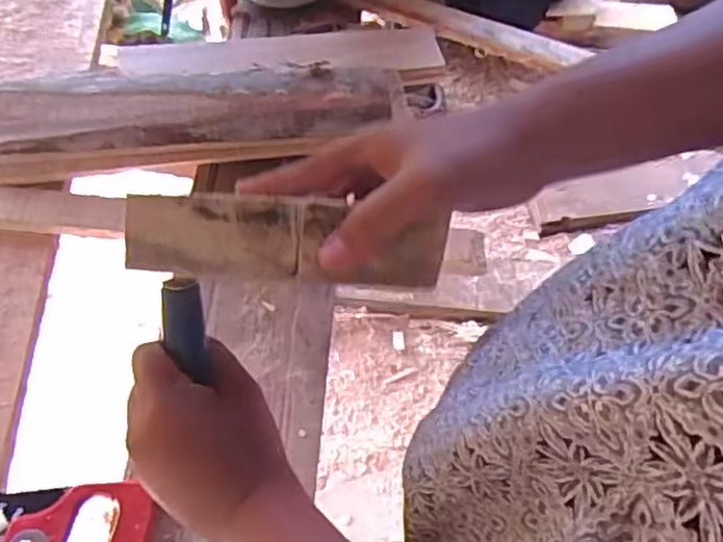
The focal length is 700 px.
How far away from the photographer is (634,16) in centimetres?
172.1

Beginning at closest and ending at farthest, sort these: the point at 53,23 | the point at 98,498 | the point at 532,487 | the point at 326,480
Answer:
the point at 532,487 < the point at 98,498 < the point at 53,23 < the point at 326,480

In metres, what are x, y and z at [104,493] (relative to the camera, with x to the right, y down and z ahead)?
(-0.201, 0.174, 0.544)

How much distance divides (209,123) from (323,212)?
34.9cm

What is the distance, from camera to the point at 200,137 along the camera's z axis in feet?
2.230

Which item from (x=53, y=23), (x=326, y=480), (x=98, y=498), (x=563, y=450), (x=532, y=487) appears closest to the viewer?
(x=563, y=450)

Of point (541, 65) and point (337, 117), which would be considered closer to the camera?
point (337, 117)

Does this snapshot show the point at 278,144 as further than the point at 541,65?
No

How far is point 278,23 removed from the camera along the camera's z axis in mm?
819

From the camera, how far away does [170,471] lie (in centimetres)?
38.5

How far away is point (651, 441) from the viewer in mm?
195

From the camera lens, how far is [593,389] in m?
0.215

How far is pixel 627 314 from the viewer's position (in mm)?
250

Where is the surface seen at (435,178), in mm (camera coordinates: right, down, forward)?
(37, -46, 354)

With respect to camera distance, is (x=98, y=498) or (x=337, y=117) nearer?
(x=98, y=498)

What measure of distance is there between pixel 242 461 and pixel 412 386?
100.2 cm

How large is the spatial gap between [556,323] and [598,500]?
0.294 feet

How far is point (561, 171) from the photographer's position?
1.258 ft

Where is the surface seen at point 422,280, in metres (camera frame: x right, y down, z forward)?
(0.032, 0.005, 0.374)

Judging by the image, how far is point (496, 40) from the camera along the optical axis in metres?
0.844

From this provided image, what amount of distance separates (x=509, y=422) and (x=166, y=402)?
0.723ft

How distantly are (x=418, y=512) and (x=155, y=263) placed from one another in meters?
0.188

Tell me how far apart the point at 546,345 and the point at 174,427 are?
0.712 ft
